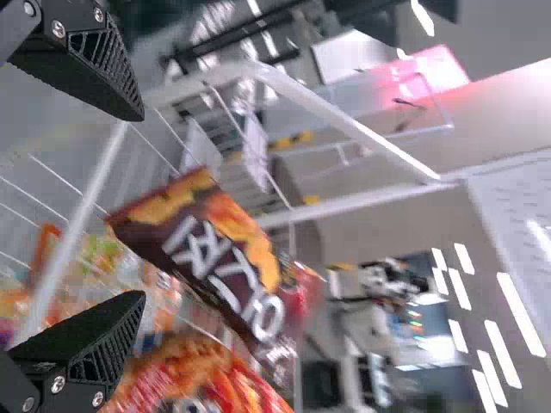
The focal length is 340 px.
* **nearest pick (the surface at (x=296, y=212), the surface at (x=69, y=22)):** surface at (x=69, y=22)
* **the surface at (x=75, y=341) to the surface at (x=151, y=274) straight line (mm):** 437
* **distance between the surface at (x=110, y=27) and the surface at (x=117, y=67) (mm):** 15
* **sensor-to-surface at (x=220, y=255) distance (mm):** 335
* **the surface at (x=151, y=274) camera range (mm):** 510
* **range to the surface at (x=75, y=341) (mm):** 98
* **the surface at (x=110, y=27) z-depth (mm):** 139
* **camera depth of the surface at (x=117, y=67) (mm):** 145
